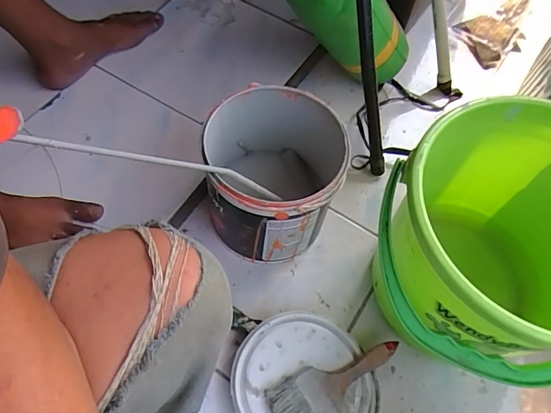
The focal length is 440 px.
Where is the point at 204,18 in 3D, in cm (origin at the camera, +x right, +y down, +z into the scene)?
(-14.2, -37.8, 89.4)

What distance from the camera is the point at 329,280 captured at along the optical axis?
64.7cm

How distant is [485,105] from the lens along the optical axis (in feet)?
1.691

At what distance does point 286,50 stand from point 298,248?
0.443 meters

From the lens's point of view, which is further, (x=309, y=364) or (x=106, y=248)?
(x=309, y=364)

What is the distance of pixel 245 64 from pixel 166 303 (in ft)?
2.201

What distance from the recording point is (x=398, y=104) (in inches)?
33.39

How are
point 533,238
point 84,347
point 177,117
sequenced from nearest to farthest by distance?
point 84,347 → point 533,238 → point 177,117

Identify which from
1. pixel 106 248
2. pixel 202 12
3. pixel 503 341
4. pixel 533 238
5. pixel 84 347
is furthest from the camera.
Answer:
pixel 202 12

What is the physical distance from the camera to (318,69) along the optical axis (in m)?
0.876

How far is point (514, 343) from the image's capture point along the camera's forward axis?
1.435ft

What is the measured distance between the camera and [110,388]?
27.8 centimetres

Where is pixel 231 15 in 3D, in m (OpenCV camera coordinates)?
(-0.088, -0.382, 0.890)

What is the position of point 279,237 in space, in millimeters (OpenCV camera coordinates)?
(5, 41, 571)

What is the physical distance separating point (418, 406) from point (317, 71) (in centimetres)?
61.7

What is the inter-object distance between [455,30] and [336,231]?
604mm

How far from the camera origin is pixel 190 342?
0.301 m

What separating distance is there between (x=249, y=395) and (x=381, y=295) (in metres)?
0.225

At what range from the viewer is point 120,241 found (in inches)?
12.56

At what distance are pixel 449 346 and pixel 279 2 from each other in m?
0.776

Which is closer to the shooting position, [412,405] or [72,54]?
[412,405]

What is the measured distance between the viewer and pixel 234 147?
25.65 inches

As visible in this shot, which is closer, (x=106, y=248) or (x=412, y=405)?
(x=106, y=248)
